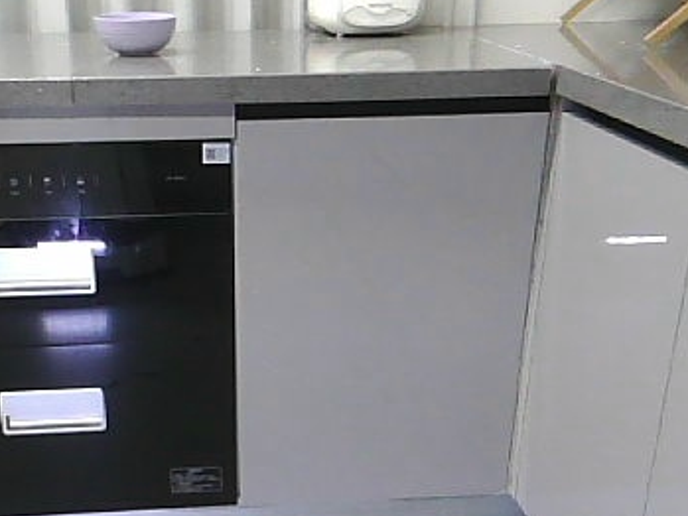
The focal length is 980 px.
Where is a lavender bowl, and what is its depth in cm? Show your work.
Pixel: (131, 32)
Edges: (99, 34), (170, 34)
Apparent size = 170 − 99 = 71 px
Physical size ≈ 11.0 cm
Distance from the camera = focal length × physical size ÷ apparent size = 980 × 11.0 ÷ 71 = 151.8 cm
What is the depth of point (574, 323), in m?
1.39
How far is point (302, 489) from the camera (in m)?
1.67
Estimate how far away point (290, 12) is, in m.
1.96
